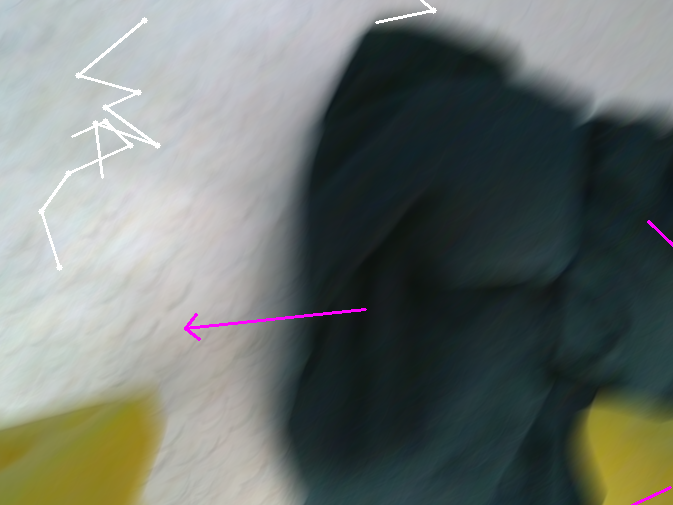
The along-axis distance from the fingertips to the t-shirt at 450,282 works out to 0.093 meters.
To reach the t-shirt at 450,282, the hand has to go right.
